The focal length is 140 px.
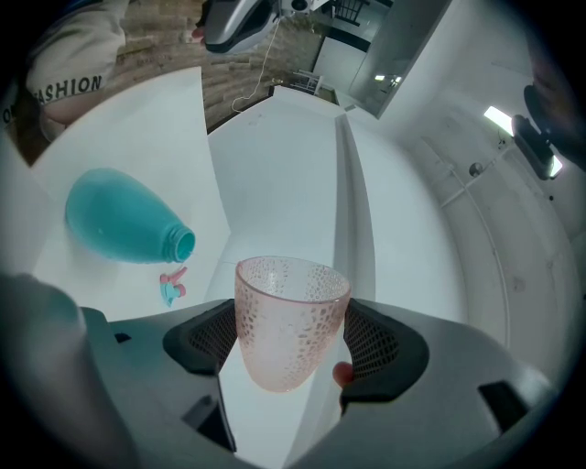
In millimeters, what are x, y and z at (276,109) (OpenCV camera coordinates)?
(-212, -1855, 1667)

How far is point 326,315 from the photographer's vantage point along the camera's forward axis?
60mm

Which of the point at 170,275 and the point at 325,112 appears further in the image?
the point at 325,112

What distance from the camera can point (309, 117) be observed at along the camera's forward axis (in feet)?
5.852

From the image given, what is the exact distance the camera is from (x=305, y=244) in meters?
0.769

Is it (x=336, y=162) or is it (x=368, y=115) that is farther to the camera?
(x=368, y=115)

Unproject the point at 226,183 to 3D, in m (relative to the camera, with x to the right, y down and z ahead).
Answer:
(-0.419, -0.322, 0.836)

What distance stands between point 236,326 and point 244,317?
1.8 cm

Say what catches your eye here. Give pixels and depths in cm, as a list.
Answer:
- cup (291,321): 5.6 cm

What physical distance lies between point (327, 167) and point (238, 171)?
0.786 meters

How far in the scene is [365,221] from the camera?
81.2 cm

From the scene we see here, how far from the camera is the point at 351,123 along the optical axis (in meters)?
1.783

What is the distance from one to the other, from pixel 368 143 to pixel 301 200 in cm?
147.2

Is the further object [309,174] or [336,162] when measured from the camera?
[336,162]

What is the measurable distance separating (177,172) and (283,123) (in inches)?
69.64

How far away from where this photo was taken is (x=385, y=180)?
1.087 meters

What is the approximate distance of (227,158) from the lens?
948 millimetres

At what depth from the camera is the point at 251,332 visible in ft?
0.205
